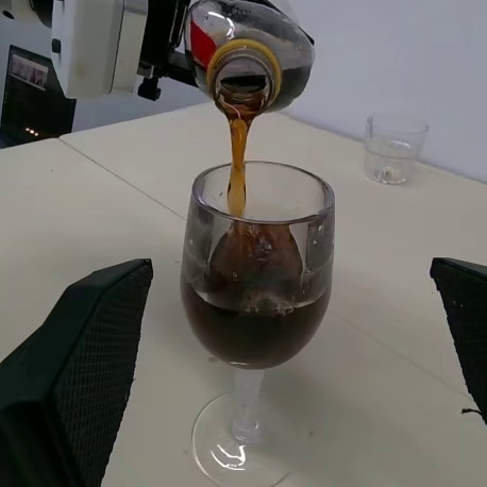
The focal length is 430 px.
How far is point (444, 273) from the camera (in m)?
0.10
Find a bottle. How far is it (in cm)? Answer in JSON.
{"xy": [251, 56], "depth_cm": 14.6}
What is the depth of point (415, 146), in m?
0.58
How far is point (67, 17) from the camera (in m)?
0.14
